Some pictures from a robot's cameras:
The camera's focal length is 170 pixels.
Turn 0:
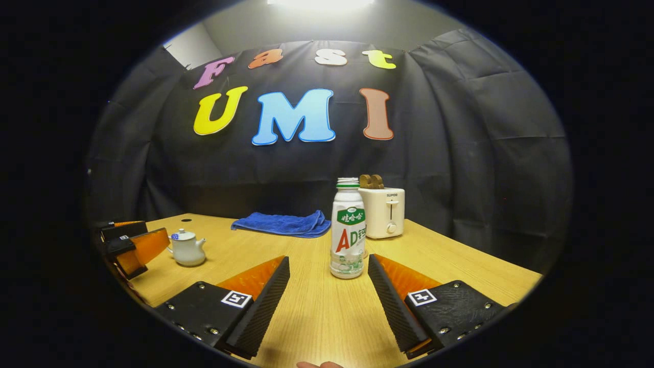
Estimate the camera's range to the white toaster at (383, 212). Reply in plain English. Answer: Depth: 42.5 cm.
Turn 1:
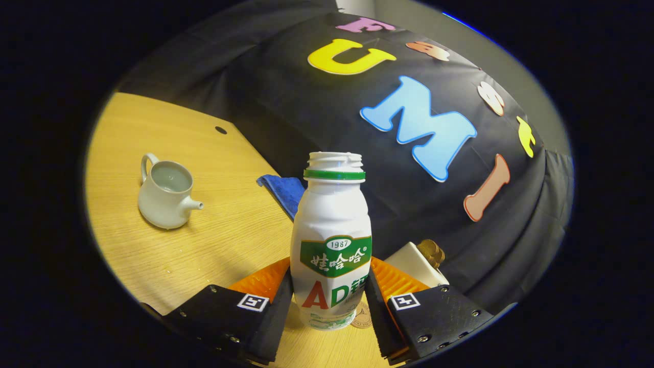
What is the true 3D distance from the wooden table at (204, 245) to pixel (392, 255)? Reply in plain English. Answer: roughly 46.1 cm
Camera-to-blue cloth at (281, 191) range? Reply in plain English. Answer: About 44.8 cm from the camera.
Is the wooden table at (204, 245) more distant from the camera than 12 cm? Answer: yes
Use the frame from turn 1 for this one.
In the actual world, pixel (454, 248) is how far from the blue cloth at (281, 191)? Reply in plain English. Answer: Close to 65.6 cm.
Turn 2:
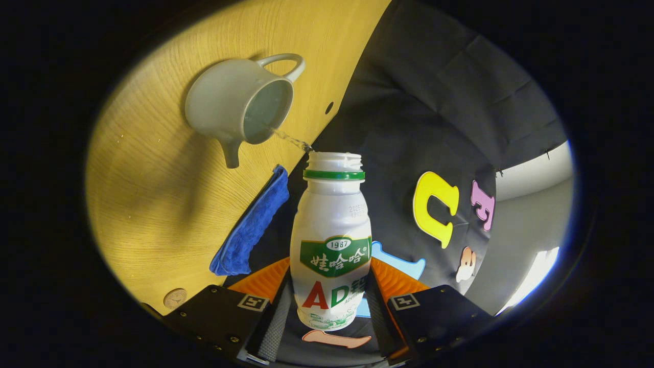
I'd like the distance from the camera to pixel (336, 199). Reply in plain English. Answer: About 9.2 cm.
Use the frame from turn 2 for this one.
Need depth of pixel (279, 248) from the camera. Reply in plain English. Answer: 44.2 cm.
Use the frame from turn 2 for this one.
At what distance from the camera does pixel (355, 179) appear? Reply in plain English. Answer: The depth is 9.3 cm.
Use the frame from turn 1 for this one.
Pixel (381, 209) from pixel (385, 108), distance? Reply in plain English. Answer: Best guess: 33.8 cm.
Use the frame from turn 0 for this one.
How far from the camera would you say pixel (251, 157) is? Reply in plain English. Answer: Roughly 60.1 cm from the viewpoint.
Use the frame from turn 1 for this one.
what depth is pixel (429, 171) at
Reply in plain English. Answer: I'd say 40.8 cm.
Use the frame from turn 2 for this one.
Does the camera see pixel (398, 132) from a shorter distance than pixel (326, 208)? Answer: no
